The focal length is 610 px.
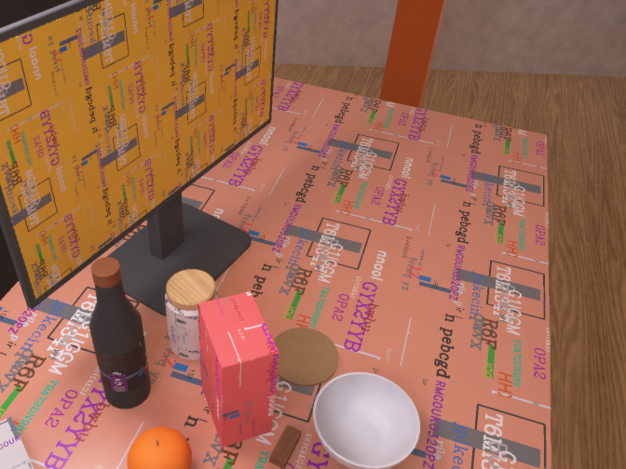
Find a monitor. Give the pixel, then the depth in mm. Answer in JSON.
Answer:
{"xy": [115, 132], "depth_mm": 727}

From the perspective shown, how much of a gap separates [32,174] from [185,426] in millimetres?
362

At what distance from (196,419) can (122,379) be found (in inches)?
4.38

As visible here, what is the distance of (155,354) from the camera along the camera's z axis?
84.1 centimetres

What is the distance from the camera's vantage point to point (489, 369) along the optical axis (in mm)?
883

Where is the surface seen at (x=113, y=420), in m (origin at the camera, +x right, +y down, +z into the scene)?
(-0.254, 0.236, 0.760)

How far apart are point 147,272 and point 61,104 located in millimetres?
367

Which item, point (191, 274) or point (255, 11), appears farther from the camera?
point (255, 11)

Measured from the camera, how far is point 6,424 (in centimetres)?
72.4

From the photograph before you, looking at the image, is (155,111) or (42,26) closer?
(42,26)

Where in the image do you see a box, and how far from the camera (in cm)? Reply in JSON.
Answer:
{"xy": [238, 367], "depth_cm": 64.9}

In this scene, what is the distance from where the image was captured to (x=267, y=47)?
96.7cm

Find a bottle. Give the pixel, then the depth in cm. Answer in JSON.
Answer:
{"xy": [118, 339], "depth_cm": 68.2}

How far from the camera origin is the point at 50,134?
0.635m

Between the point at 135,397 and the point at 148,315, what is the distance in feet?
0.504

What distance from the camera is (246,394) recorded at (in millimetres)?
691

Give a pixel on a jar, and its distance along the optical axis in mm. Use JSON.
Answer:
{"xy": [185, 310], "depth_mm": 768}

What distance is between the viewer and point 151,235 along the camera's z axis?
37.01 inches

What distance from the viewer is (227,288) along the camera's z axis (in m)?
0.947

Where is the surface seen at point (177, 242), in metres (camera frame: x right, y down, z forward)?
(-0.221, 0.013, 0.981)
